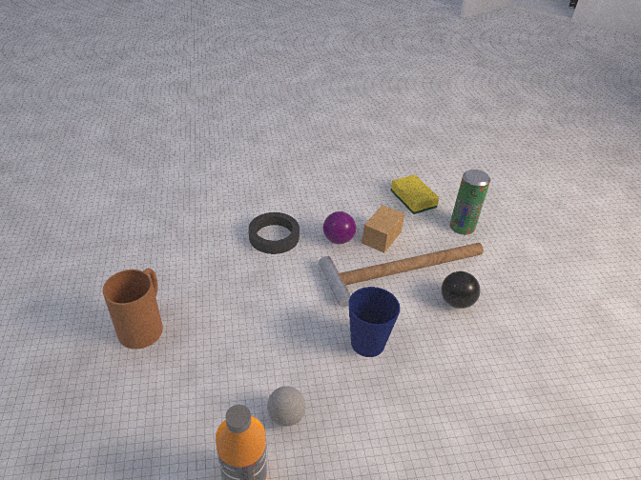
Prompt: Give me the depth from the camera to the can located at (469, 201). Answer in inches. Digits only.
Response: 42.2

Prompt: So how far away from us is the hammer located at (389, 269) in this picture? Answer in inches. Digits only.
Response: 40.0

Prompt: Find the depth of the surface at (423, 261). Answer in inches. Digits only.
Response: 40.8

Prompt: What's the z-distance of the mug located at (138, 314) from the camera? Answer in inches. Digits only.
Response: 32.6

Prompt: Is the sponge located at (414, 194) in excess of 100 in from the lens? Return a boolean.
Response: False

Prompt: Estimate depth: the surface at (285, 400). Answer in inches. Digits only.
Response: 29.9

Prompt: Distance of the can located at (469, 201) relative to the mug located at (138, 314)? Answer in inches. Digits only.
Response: 25.9

